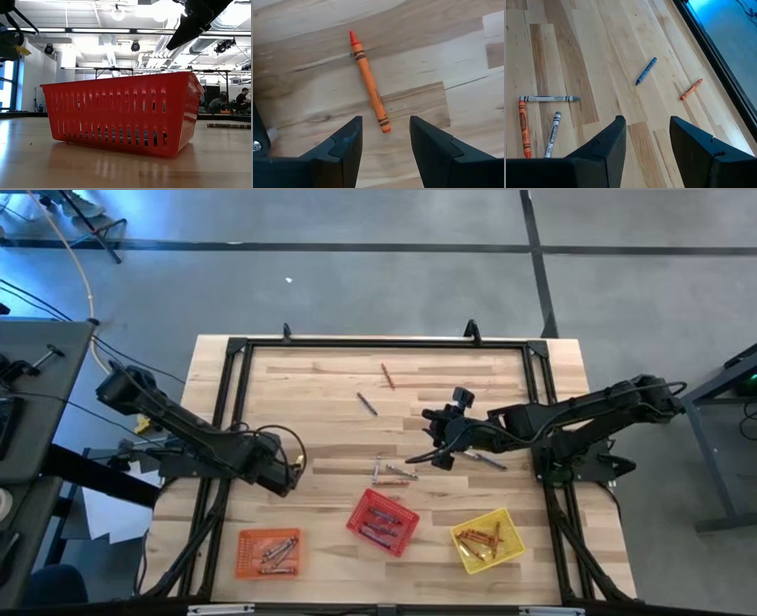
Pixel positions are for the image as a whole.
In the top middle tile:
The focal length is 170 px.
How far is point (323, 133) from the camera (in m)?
0.161
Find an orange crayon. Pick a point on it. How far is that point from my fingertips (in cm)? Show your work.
Where the fingertips would meet: at (388, 125), depth ≈ 11.0 cm
Orange crayon: at (369, 90), depth ≈ 14.5 cm
Ahead = object depth - fingertip depth = 14.5 - 11.0 = 3.5 cm
Right of the fingertips ≈ -1.3 cm
Down from the fingertips ≈ -2.4 cm
Straight-line distance = √(ahead² + right² + down²) = √(3.5² + (-1.3)² + (-2.4)²) = 4.4 cm
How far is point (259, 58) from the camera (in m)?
0.148
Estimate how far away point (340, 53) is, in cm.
14.5
